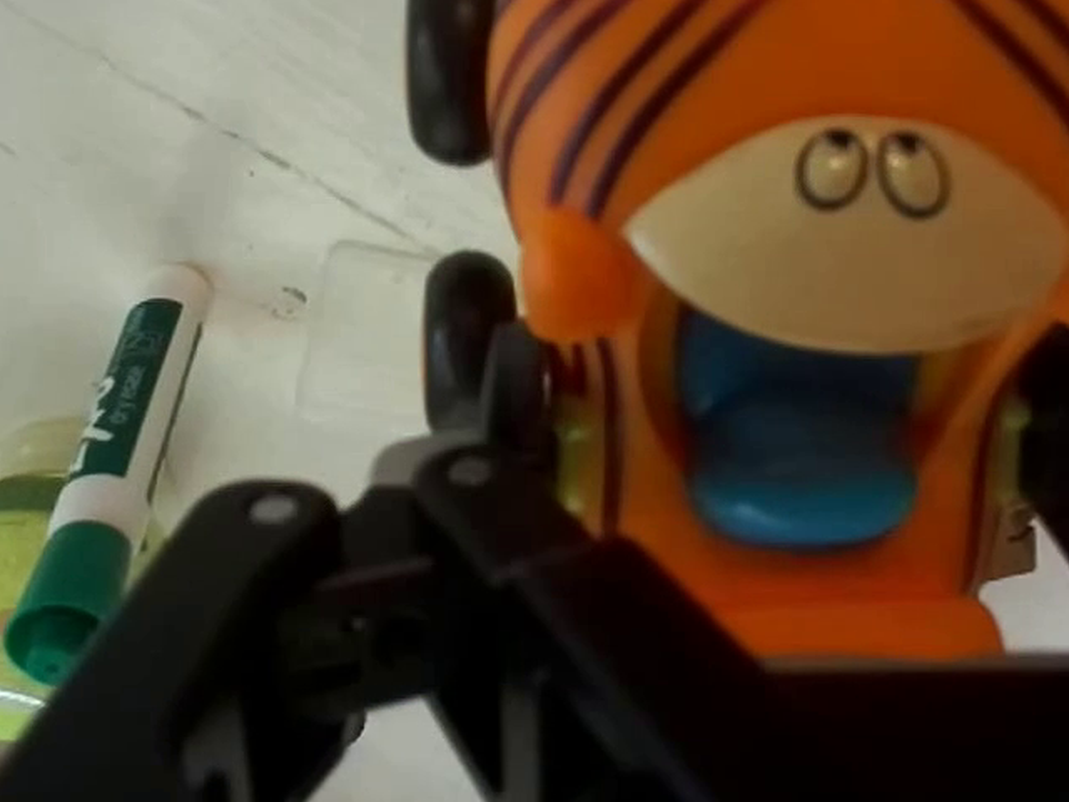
From where the picture was taken, the green-and-white marker is about 23 centimeters away.
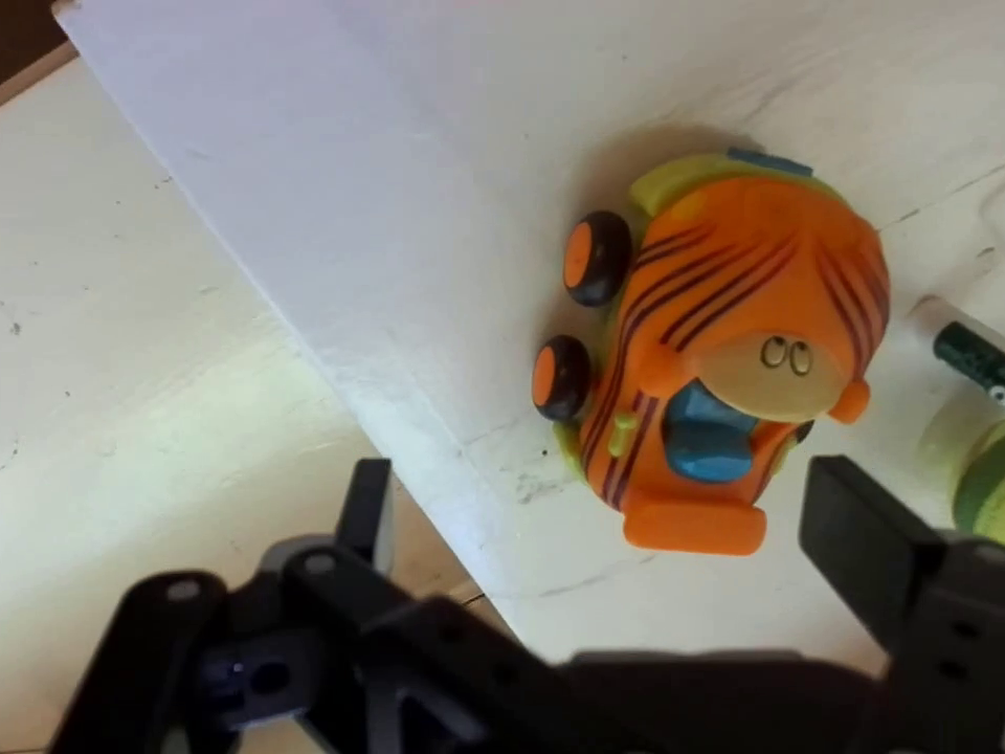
From where the picture was taken, the toy car is about 20 centimeters away.
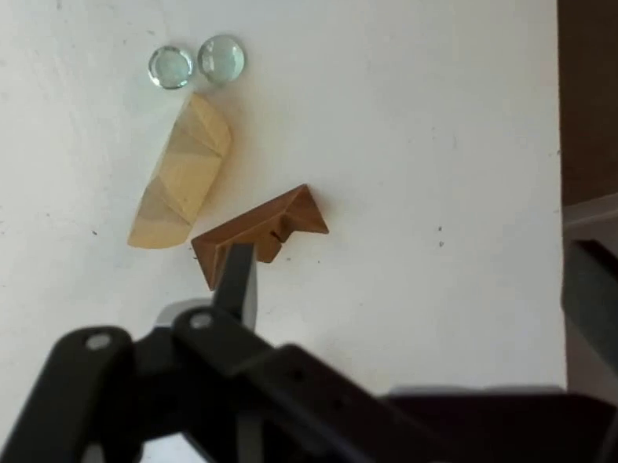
From where the picture was taken, the wooden block at [198, 146] is about 25 centimeters away.
